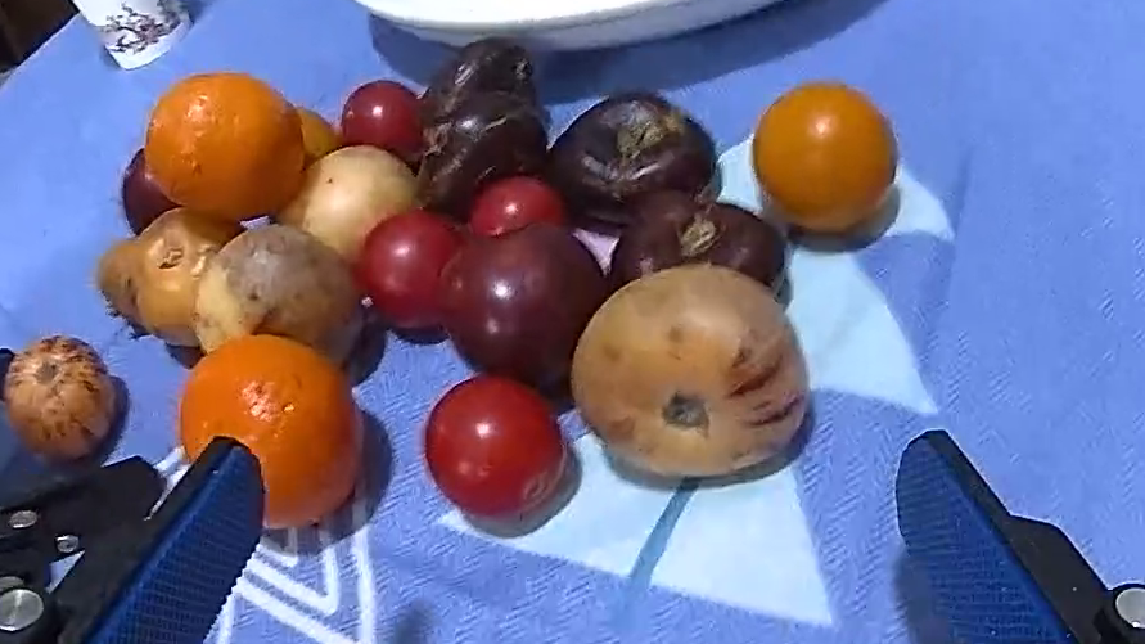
Prompt: If the red tomato at x=495, y=445 is nudged a bit to the right in the camera view, does the horizontal gap between it and the tan fruit at x=689, y=372 shrink?
a. no
b. yes
Response: b.

Prompt: For someone standing across from the camera and looking straight back at it, is the red tomato at x=495, y=445 to the right or left of the tan fruit at x=689, y=372?
a. left
b. right
Response: b.

